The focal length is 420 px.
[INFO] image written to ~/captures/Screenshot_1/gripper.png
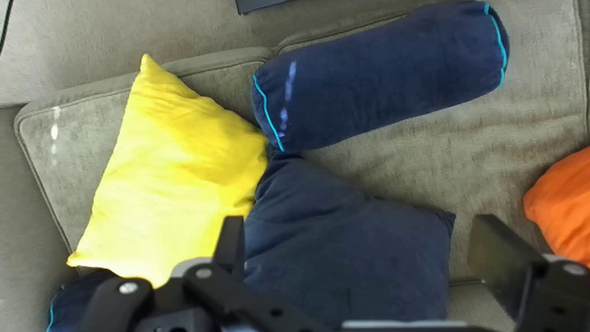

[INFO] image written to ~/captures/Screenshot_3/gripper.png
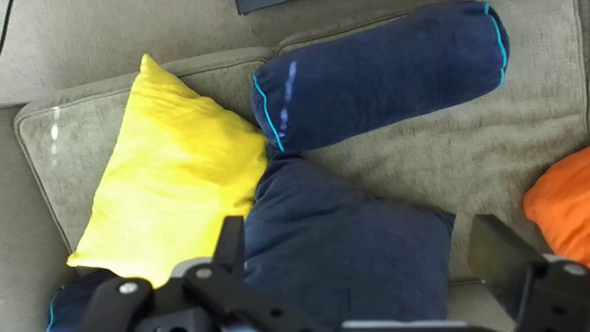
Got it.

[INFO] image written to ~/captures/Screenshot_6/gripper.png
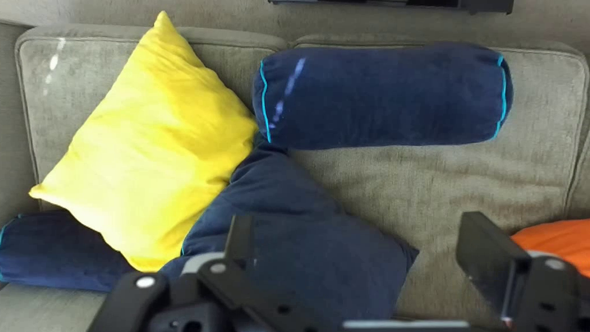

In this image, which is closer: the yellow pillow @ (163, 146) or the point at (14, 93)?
It's the yellow pillow @ (163, 146).
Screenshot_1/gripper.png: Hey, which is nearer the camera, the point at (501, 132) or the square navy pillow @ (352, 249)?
The square navy pillow @ (352, 249) is closer.
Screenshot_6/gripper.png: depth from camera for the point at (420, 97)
I'd say 675 mm.
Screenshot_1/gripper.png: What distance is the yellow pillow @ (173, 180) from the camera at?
The yellow pillow @ (173, 180) sits about 729 mm away.
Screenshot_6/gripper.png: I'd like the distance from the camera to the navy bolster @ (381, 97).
684 mm or so.
